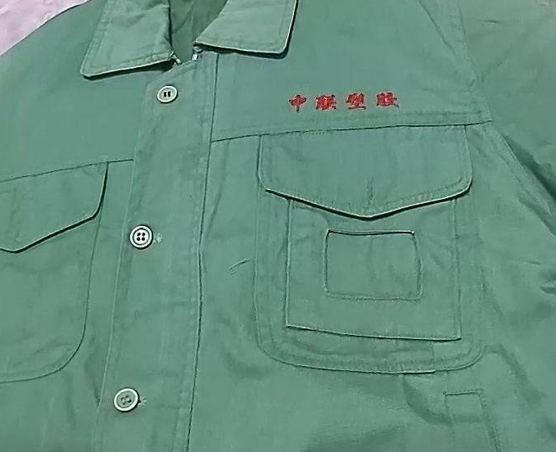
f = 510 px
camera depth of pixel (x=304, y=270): 30.0 cm.
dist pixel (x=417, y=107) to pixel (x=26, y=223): 29.4 cm.
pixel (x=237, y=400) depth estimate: 26.3 cm.
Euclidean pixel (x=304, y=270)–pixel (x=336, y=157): 7.9 cm.
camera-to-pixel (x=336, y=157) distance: 32.6 cm.
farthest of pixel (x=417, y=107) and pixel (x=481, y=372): Pixel (x=417, y=107).
